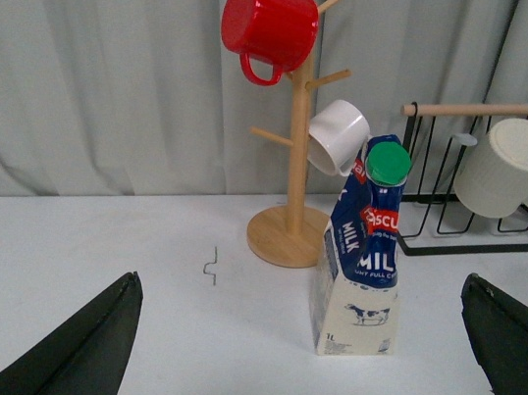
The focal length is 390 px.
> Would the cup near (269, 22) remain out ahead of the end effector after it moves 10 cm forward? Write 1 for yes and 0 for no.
1
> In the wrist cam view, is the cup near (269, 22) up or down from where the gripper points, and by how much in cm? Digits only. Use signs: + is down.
-3.0
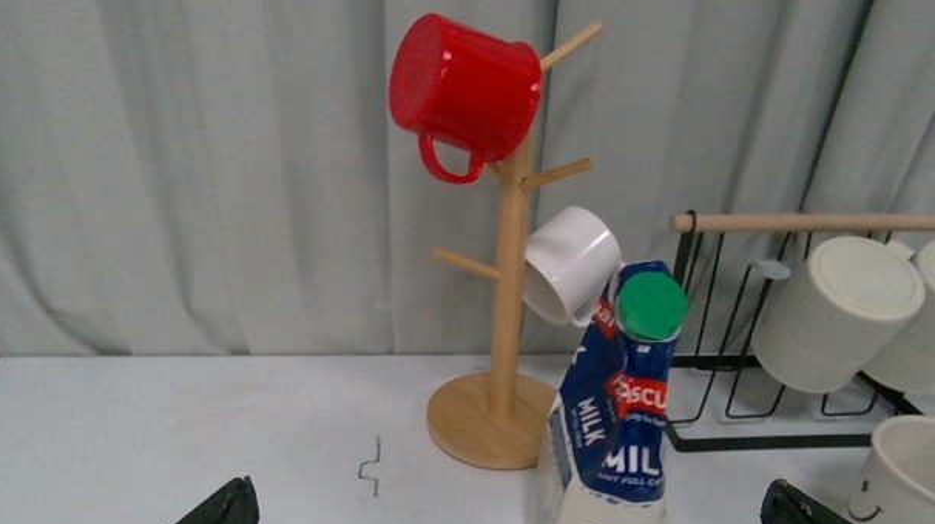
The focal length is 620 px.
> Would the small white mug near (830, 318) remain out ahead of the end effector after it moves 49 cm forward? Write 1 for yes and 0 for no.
0
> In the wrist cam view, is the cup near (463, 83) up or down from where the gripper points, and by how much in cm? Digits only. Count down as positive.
-3.0
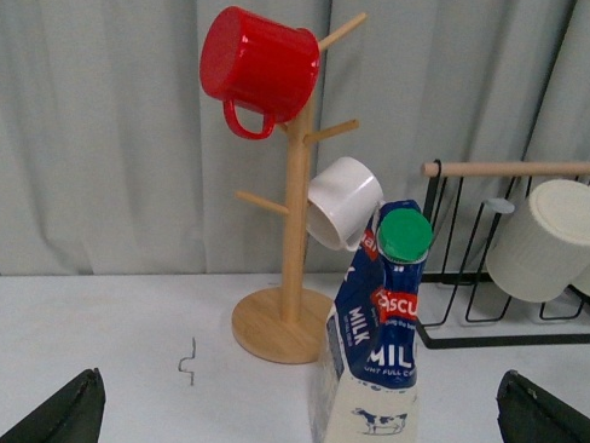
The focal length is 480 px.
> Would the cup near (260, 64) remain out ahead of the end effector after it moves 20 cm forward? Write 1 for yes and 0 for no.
1
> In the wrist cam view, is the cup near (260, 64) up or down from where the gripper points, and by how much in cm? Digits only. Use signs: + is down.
-2.7
